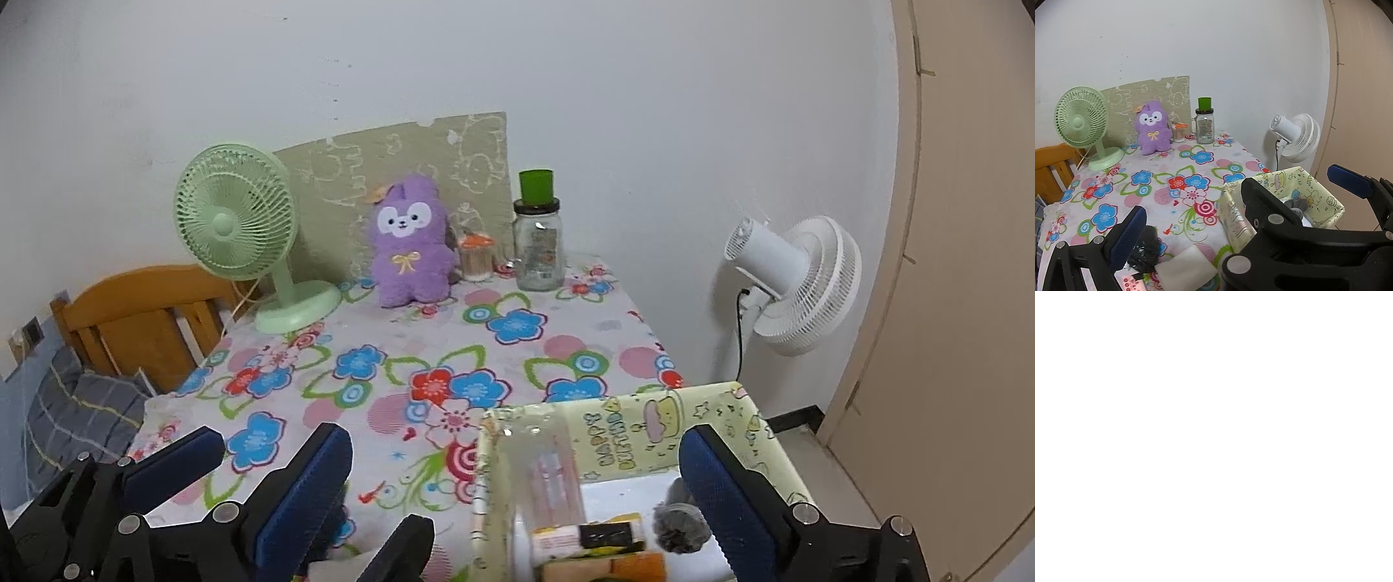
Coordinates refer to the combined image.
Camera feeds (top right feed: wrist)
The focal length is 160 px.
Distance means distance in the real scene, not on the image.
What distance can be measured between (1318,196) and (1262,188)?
0.258m

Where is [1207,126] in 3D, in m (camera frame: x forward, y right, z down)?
(0.617, -0.026, -0.075)

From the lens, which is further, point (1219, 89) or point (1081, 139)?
point (1219, 89)

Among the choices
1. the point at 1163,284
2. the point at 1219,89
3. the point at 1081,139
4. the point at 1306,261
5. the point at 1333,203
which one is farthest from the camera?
the point at 1219,89

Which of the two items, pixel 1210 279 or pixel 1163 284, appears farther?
pixel 1210 279

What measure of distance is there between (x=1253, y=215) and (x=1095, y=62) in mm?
767

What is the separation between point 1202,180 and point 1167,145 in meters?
0.246

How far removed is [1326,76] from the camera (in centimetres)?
90.1

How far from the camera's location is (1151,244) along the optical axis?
21.6cm

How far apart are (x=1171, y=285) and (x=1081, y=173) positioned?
1.854ft

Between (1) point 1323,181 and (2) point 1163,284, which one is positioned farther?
(1) point 1323,181

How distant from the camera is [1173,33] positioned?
1.751 ft

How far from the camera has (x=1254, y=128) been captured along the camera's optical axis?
2.884 feet

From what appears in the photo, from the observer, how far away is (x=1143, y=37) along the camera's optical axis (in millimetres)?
495

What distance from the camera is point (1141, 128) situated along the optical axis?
1.845 feet

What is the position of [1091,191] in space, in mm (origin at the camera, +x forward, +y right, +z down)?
(364, -388, 134)

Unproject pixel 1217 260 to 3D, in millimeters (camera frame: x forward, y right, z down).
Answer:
(220, 8, 201)

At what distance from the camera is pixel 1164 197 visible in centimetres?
36.7

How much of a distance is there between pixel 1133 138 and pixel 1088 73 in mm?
398

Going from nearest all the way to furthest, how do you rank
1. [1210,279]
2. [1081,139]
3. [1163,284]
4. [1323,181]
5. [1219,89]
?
[1163,284]
[1210,279]
[1081,139]
[1219,89]
[1323,181]

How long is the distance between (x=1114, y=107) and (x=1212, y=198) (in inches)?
22.57

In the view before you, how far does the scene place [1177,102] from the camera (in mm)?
676

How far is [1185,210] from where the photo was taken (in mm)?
327
